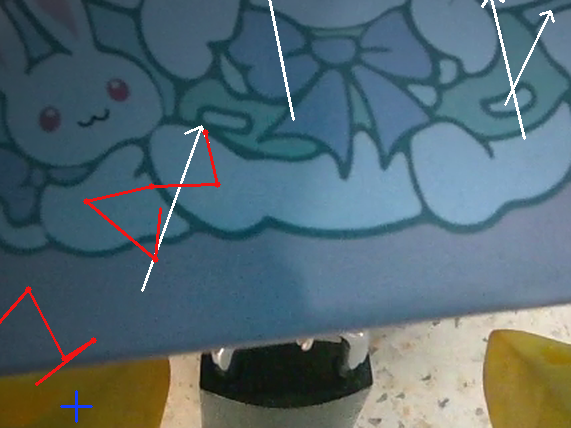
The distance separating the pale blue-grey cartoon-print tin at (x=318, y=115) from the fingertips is two inches.
